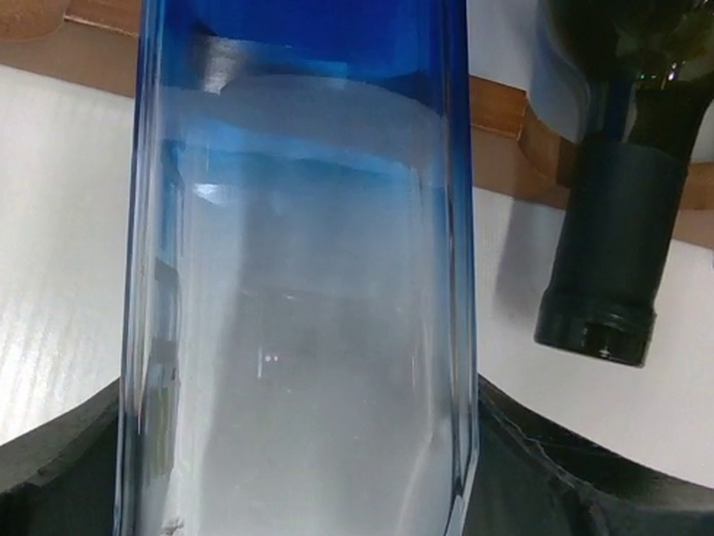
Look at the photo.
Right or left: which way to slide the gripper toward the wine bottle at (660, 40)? right
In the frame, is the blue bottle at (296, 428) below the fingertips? yes
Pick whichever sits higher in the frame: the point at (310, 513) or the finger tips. the finger tips
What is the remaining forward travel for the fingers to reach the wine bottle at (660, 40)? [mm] 68
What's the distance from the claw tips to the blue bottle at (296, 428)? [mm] 37
